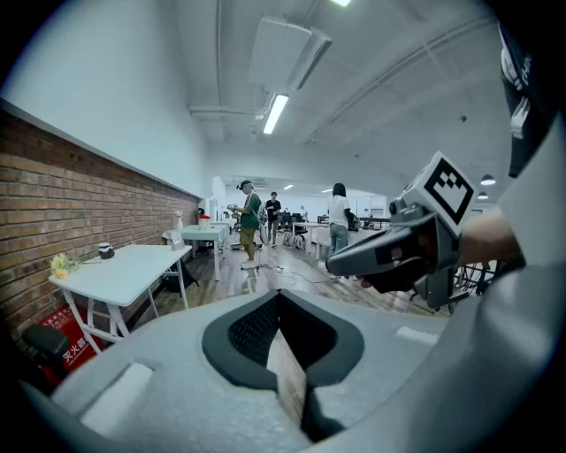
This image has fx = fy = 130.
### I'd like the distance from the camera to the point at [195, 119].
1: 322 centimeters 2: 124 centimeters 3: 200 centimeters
3

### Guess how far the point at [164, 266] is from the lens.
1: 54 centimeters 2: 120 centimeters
1

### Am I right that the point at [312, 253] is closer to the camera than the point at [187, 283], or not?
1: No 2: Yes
1

